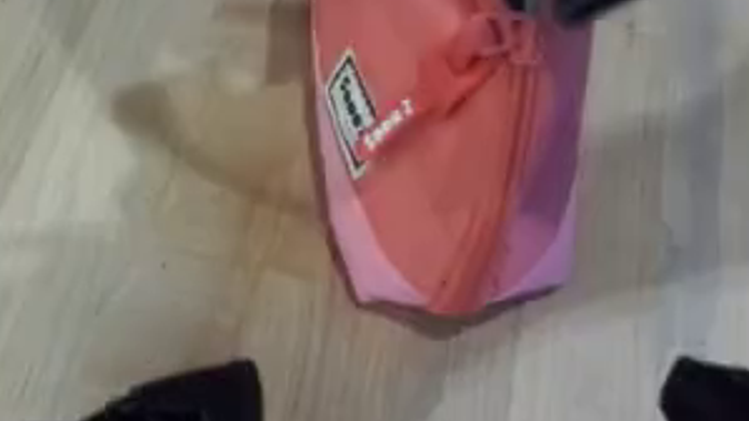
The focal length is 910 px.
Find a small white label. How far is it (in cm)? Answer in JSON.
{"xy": [351, 106], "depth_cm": 29.5}
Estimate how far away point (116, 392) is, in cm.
29.0
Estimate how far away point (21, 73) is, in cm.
34.0
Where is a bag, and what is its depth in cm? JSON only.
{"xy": [452, 71], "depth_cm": 26.0}
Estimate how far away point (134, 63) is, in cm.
34.6
